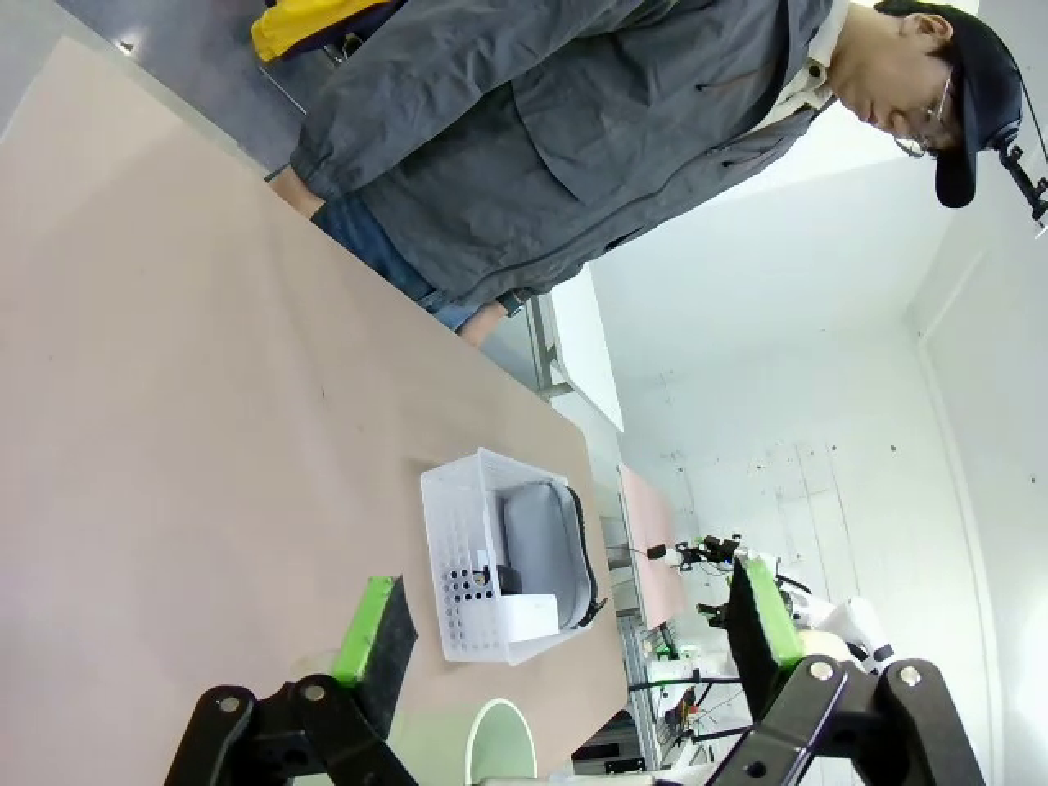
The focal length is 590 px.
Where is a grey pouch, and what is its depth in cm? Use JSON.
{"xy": [544, 531], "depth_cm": 71.5}
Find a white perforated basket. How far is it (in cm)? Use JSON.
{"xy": [464, 490], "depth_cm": 57.2}
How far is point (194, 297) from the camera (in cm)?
36.1
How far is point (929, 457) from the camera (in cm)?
308.4
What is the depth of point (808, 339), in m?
3.645
